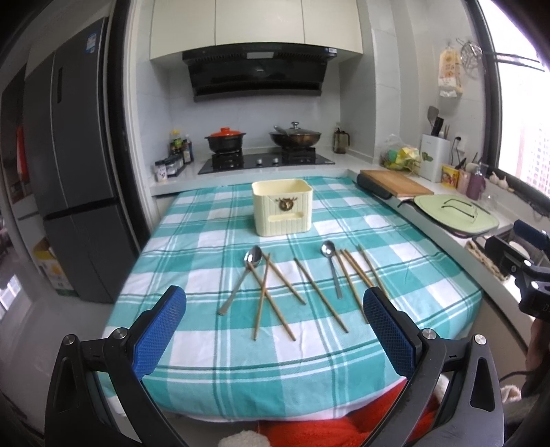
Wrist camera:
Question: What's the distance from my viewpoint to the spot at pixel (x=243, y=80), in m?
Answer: 1.094 m

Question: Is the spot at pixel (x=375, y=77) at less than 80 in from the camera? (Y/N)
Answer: Y

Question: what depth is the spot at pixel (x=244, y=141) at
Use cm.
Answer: 142.1 cm

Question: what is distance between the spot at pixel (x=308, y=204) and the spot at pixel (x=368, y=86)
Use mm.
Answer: 985 mm

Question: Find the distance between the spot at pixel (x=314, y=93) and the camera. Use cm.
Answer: 124.0 cm

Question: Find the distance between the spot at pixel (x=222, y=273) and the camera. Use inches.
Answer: 18.1 in

